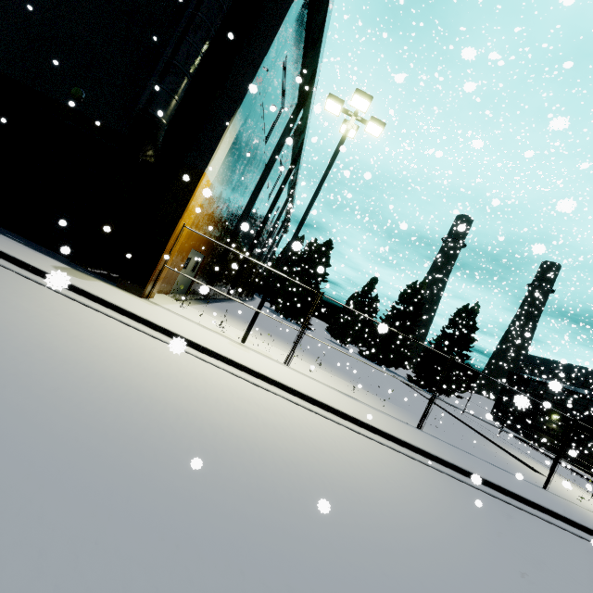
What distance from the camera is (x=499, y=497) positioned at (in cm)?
848

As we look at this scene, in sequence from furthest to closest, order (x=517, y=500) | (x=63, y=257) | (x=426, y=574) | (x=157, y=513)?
(x=63, y=257), (x=517, y=500), (x=426, y=574), (x=157, y=513)

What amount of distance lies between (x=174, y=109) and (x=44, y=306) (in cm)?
697

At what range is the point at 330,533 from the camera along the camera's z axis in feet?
12.2

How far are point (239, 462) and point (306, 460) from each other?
1525mm

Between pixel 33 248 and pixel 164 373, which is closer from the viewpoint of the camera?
pixel 164 373

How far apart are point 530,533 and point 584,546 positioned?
8.74ft

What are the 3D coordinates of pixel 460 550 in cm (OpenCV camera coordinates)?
(265, 412, 481)

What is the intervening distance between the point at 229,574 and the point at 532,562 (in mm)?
6429

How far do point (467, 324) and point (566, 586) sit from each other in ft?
116

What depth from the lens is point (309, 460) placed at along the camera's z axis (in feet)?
17.5

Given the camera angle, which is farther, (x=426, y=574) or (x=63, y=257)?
(x=63, y=257)

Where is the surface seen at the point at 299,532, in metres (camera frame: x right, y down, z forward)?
(0.04, 2.77, 3.48)

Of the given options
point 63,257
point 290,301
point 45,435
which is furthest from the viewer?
point 290,301

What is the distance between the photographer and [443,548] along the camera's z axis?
4.63 m

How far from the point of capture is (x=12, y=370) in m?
3.87

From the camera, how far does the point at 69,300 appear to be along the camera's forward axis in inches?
295

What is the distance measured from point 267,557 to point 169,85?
1138cm

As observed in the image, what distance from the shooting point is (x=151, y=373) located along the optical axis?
5.68 m

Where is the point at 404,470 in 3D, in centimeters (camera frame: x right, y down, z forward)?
(260, 418, 714)

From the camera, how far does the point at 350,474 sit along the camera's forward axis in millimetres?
5551

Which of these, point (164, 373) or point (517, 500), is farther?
point (517, 500)

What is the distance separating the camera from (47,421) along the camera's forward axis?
3309 mm
